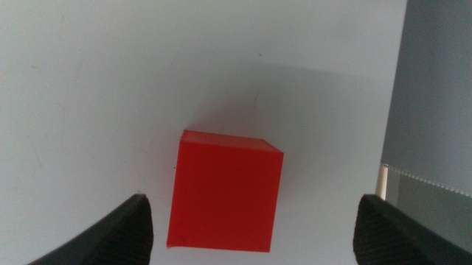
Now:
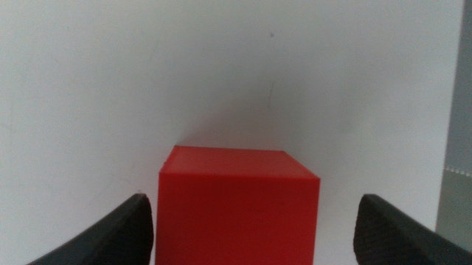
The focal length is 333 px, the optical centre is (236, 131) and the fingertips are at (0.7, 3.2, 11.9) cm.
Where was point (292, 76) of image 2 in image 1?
[272, 85]
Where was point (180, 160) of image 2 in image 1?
[191, 136]
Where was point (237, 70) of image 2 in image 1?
[233, 78]
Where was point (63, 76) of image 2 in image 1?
[106, 73]
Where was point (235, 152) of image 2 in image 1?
[228, 137]
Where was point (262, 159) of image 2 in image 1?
[247, 142]
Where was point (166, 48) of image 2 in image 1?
[183, 58]
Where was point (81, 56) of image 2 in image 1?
[120, 59]
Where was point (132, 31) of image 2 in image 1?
[159, 44]
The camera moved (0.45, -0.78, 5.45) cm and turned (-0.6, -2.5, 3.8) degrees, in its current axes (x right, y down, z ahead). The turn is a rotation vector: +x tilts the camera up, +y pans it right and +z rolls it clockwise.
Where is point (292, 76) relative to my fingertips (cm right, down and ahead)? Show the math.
In image 1: (272, 85)
Lens distortion: small
With the camera's turn undone = (272, 85) rotated by (0.6, 2.5, -3.8) degrees = (284, 78)
Shift in x = 284 − 292 = -8 px, too small to triangulate
Estimated depth ≈ 14.9 cm
Right of the camera = (x − centre x) × depth ÷ focal length = (292 − 236) × 14.9 ÷ 333 = 2.5 cm
Down from the camera = (y − centre y) × depth ÷ focal length = (76 − 131) × 14.9 ÷ 333 = -2.5 cm
From the fingertips = (right, down, depth) − fingertips = (2.5, -2.5, 14.9) − (0.7, 3.2, 11.9) = (1.8, -5.7, 3.0) cm
Between the fingers? no
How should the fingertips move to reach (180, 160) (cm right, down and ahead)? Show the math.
In image 1: (191, 136)
Lens distortion: small
With the camera's turn undone = (191, 136) rotated by (0.6, 2.5, -3.8) degrees = (206, 135)
Shift in x = 206 − 180 = 26 px
Pixels from centre = 206 − 236 = -30 px
Depth = (focal length × move right − pixels from centre × move ahead) ÷ shift = (333 × 0.45 − (-30) × 5.45) ÷ 26 = (149.85 − (-163.5)) ÷ 26 = 313.35 ÷ 26 = 12.1 cm
Right of the camera = (x − centre x) × depth ÷ focal length = (180 − 236) × 12.1 ÷ 333 = -2.0 cm
Down from the camera = (y − centre y) × depth ÷ focal length = (160 − 131) × 12.1 ÷ 333 = 1.1 cm
From the fingertips = (right, down, depth) − fingertips = (-2.0, 1.1, 12.1) − (0.7, 3.2, 11.9) = (-2.7, -2.1, 0.2) cm
Between the fingers? no
